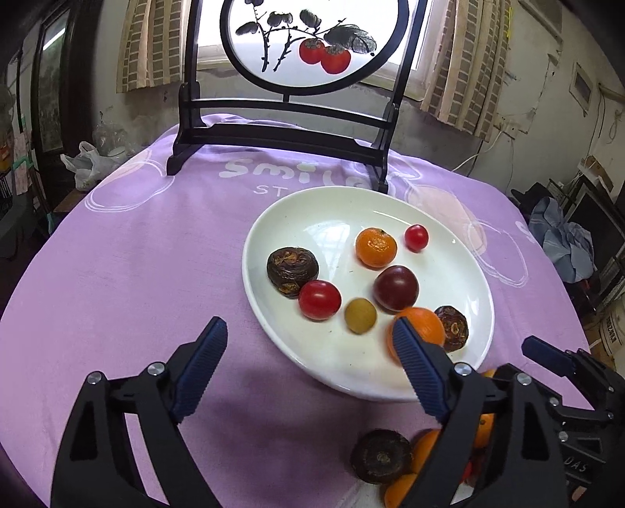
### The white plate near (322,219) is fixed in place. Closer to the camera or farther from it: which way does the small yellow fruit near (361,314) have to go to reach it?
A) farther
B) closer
A

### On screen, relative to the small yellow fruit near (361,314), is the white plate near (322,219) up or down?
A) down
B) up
B

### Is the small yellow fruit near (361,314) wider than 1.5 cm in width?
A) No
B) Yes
B

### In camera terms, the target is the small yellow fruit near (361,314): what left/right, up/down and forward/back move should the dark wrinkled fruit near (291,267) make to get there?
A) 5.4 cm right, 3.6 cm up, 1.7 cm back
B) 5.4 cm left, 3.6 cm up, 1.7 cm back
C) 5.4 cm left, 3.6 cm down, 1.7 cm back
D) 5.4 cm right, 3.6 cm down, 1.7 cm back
D

